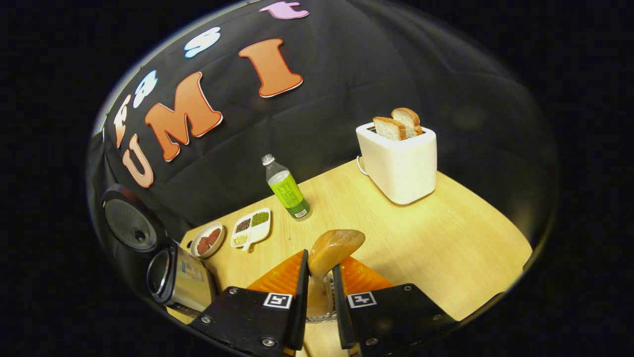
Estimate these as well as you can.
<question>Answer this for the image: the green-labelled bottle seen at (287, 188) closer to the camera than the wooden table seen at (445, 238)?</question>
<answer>no</answer>
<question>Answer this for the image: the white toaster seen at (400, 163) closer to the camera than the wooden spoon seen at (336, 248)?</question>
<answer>no</answer>
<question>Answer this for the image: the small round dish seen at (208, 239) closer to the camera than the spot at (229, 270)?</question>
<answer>no</answer>
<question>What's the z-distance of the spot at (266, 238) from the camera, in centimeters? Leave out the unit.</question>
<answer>40.1</answer>
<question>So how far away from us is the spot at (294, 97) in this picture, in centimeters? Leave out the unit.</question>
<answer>46.9</answer>
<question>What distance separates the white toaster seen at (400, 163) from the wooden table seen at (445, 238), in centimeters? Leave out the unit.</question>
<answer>18.6</answer>
